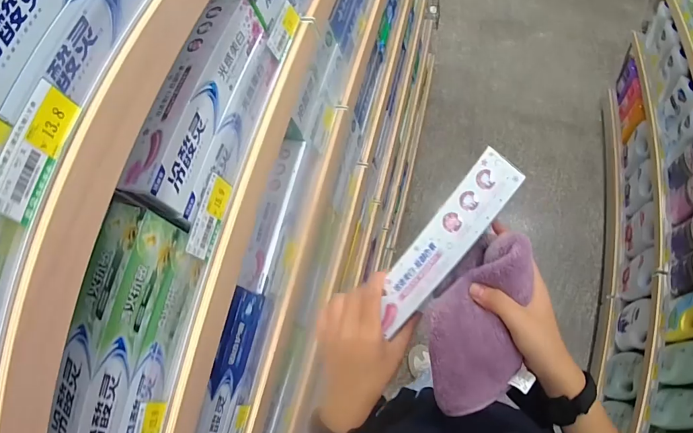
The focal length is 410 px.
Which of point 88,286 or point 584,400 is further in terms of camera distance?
point 584,400

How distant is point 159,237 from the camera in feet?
1.024

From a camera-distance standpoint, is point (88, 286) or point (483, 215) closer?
point (88, 286)

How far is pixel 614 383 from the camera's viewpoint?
106.5 centimetres

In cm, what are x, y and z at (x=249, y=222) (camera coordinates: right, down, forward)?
(-10.1, 0.6, 42.4)

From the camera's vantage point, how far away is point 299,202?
1.912 ft

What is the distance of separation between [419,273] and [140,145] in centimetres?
27.7

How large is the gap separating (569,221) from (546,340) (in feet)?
4.615

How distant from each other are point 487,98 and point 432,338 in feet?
5.062

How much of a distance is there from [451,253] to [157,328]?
0.275 metres

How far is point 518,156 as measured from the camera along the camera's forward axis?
1.552 metres

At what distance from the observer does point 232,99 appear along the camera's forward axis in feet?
1.275

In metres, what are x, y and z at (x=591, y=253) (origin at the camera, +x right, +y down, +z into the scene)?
(1.016, 0.132, 1.478)

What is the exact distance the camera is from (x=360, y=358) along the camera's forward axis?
14.22 inches

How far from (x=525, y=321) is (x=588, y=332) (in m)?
1.360

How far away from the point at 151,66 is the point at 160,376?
27.6cm

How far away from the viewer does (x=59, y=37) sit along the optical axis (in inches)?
7.37

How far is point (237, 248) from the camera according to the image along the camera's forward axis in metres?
0.410

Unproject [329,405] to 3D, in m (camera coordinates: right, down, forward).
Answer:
(-0.014, 0.179, 0.363)

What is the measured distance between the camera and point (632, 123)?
1311mm
